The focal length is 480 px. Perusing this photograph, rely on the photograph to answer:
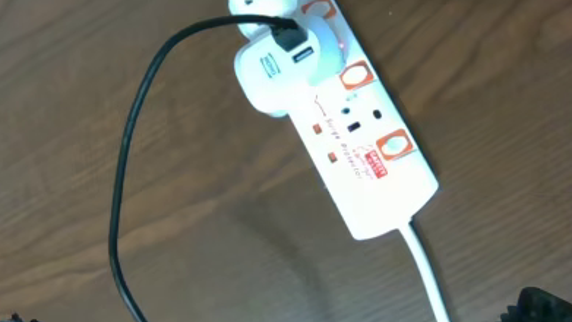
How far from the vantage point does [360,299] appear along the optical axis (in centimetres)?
33.7

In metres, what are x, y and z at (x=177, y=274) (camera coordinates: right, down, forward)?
(-0.087, 0.090, 0.372)

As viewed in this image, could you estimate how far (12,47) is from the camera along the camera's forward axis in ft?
1.410

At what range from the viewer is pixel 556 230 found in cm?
31.1

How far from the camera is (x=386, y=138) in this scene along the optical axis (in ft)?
1.041

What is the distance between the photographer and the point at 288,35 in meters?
0.300

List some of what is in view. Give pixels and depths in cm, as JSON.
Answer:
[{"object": "socket", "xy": [354, 144], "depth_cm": 32.0}]

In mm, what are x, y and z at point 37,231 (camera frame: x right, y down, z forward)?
(-222, 63, 408)

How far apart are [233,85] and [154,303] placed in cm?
18.6

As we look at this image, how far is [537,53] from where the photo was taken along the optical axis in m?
0.323

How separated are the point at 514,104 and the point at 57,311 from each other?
394 mm

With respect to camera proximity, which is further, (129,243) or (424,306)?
(129,243)

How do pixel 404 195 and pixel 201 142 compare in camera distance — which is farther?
pixel 201 142

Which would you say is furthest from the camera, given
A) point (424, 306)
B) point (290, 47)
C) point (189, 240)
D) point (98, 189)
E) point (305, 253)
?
point (98, 189)

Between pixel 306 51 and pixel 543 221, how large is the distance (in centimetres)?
18.7

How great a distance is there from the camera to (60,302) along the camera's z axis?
396 mm

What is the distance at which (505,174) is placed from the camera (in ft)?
1.054

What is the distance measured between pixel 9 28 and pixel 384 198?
37.6 centimetres
